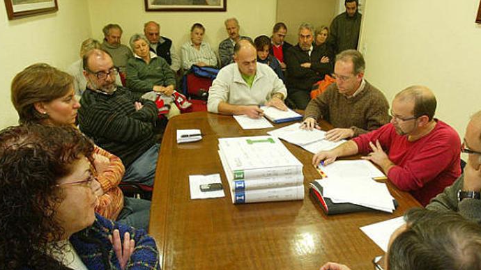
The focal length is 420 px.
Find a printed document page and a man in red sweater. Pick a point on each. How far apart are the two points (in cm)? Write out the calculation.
Printed document page: at (383, 231), depth ≈ 136.7 cm
Man in red sweater: at (409, 147), depth ≈ 182.3 cm
Offset in the image plane ≈ 37.0 cm
Depth offset = 182.3 - 136.7 = 45.6 cm
Straight-line distance = sqrt(offset in the image plane^2 + depth offset^2) = sqrt(37.0^2 + 45.6^2) = 58.7 cm
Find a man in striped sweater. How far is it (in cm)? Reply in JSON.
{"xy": [120, 119], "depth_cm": 212.2}
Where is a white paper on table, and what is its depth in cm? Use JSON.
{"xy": [357, 192], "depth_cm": 154.7}
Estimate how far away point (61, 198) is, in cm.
99.1
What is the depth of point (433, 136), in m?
1.736
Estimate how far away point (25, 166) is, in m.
0.934
